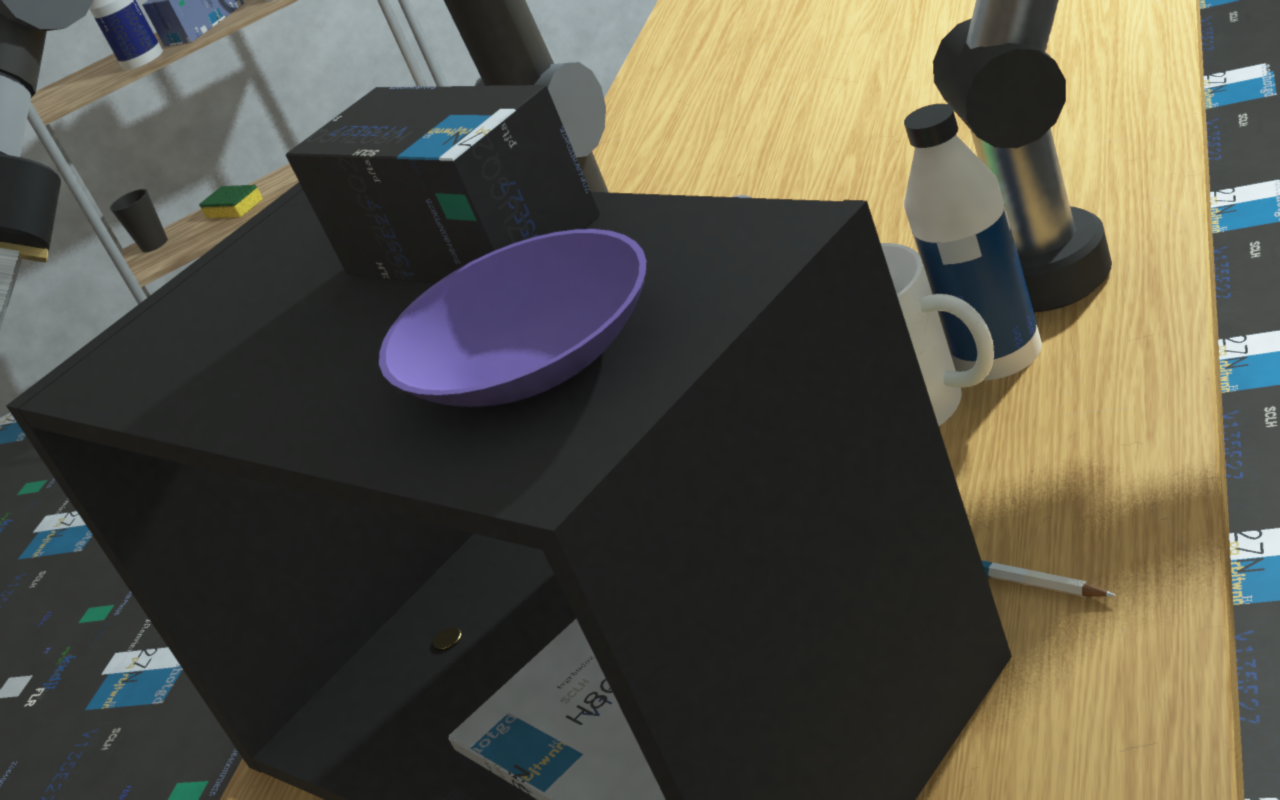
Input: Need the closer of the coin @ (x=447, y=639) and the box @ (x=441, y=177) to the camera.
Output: When the coin @ (x=447, y=639) and the box @ (x=441, y=177) are compared by distance to the camera, the closer is the box.
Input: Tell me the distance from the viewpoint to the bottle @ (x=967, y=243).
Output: The camera sees the bottle @ (x=967, y=243) at a depth of 101.3 cm.
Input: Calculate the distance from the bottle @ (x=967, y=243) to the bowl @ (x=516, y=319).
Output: A string stretched from the bottle @ (x=967, y=243) to the bowl @ (x=516, y=319) would measure 37.7 cm.
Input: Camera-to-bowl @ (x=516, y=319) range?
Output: The bowl @ (x=516, y=319) is at a depth of 73.9 cm.
